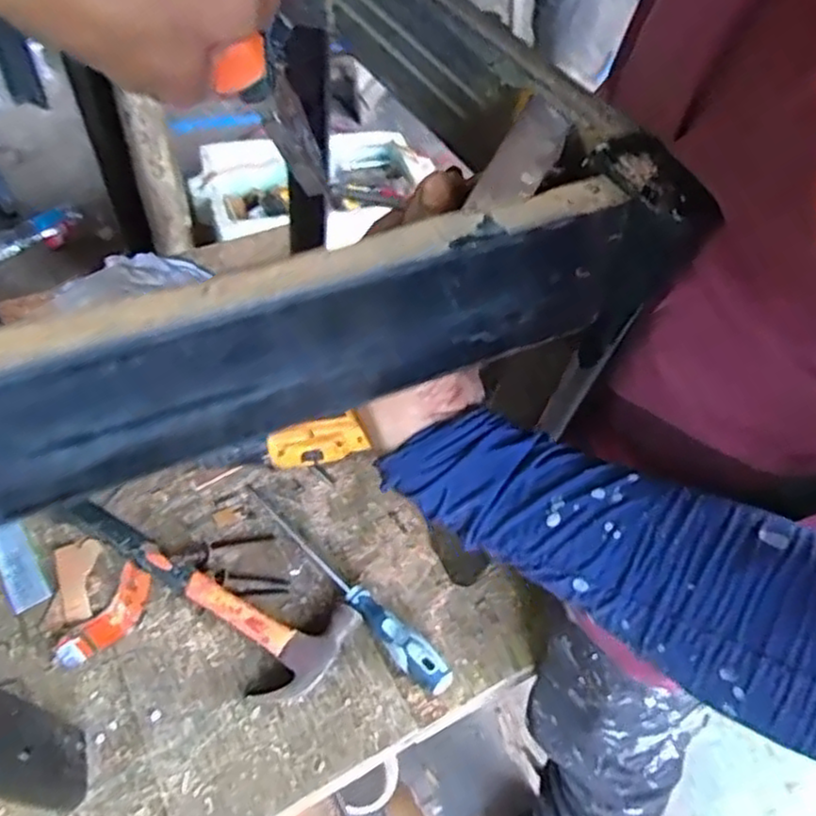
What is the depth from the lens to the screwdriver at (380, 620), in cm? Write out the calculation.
Edges: (248, 488), (448, 688)
True size parallel to the image plane ≈ 24.6 cm
Size in pixels = √((448 − 248)² + (688 − 488)²) = 283 px
Focal length ≈ 700 px
Distance = focal length × true size ÷ size in pixels = 700 × 24.6 ÷ 283 = 60.8 cm
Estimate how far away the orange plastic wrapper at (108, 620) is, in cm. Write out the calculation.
Edges: (147, 572), (66, 668)
True size parallel to the image plane ≈ 10.3 cm
Size in pixels = √((147 − 66)² + (668 − 572)²) = 126 px
Distance = focal length × true size ÷ size in pixels = 700 × 10.3 ÷ 126 = 57.2 cm
